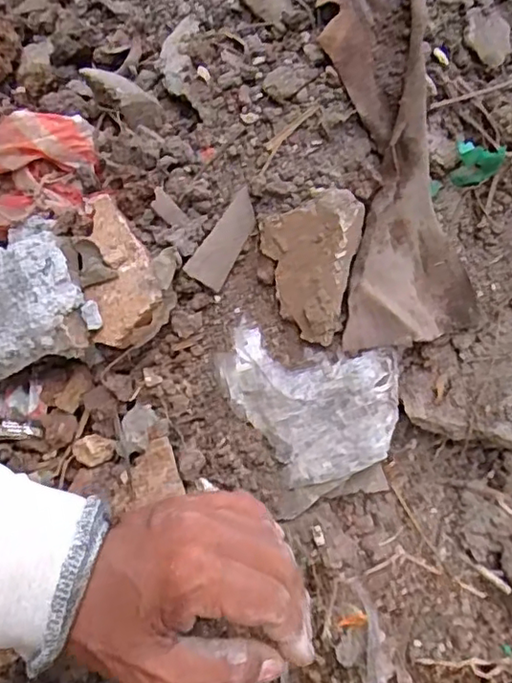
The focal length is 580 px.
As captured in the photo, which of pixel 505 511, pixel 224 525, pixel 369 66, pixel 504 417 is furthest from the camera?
pixel 505 511

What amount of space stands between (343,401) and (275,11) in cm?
26.4

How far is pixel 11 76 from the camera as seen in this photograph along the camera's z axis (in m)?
0.480

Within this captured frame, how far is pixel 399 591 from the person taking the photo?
0.433m

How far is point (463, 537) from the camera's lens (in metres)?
0.437

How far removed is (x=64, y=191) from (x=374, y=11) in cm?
24.1

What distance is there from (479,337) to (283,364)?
128 mm

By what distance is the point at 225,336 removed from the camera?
0.369m

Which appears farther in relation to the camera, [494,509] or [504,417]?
[494,509]

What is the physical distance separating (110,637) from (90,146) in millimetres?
307

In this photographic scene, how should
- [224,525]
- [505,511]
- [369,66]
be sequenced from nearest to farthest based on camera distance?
[224,525]
[369,66]
[505,511]

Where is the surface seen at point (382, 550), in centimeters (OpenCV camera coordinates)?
(8.4, 13.8, 41.4)

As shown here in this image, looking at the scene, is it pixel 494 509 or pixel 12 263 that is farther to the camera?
pixel 494 509

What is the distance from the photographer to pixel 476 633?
0.442 m

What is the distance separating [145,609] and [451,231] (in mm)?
281

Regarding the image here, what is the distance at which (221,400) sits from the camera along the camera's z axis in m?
0.375

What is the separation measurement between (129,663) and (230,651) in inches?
1.79

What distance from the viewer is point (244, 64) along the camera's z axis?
0.373 m

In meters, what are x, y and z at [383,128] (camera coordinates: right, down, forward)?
(0.079, -0.132, 0.355)

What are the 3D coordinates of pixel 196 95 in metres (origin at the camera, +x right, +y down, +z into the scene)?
(-0.041, -0.170, 0.385)

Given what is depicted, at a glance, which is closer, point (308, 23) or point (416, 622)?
point (308, 23)

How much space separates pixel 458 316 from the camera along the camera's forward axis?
37.4cm

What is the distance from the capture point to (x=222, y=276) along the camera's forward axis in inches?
14.38
